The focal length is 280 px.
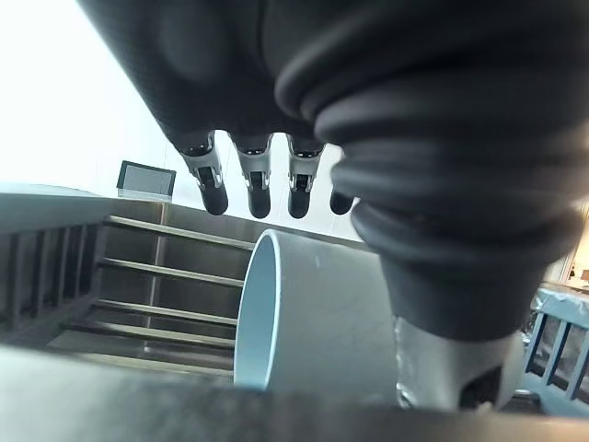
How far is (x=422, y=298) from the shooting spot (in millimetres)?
61

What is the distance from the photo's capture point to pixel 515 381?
0.084 m

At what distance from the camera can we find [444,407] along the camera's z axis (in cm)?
6.8

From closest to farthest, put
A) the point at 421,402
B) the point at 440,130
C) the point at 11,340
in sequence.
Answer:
the point at 440,130
the point at 421,402
the point at 11,340

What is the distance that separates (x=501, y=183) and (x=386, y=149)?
21 mm

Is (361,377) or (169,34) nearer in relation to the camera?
(169,34)

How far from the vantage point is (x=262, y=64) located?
0.066m

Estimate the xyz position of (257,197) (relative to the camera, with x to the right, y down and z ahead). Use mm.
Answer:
(-30, -20, 181)

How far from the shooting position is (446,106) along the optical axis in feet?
0.155

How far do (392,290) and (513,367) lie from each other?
0.146 feet

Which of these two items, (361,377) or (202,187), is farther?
(202,187)

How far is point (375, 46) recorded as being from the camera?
48 mm

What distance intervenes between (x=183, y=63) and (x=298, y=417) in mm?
78

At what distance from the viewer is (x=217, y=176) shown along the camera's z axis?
152 mm

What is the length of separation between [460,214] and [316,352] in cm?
6.2

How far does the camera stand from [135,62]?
0.068 metres

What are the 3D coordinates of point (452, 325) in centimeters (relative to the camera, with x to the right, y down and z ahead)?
(3.3, 2.1, 6.2)

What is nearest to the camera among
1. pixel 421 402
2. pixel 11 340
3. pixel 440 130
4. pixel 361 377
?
pixel 440 130

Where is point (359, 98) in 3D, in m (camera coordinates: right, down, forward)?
(0.011, -0.026, 0.055)

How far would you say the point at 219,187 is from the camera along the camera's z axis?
0.161 meters

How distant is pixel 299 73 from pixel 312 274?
0.064m

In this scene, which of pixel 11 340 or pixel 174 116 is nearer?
pixel 174 116
